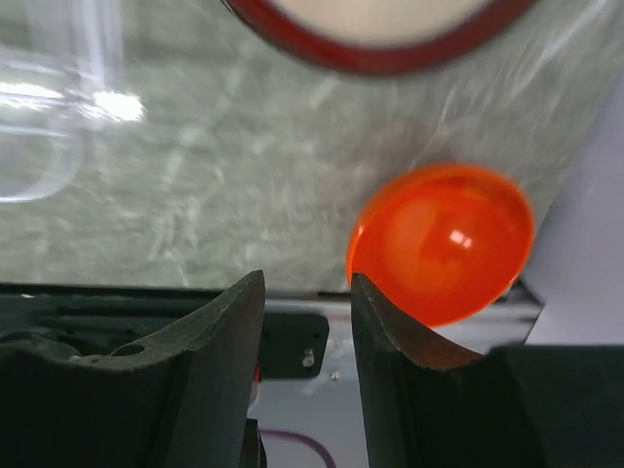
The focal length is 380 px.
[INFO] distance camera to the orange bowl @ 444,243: 25.7 cm
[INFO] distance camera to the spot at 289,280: 28.9 cm
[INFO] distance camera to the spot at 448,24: 20.1 cm
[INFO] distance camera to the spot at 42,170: 22.3 cm
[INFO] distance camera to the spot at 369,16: 19.5 cm
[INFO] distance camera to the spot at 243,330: 11.1 cm
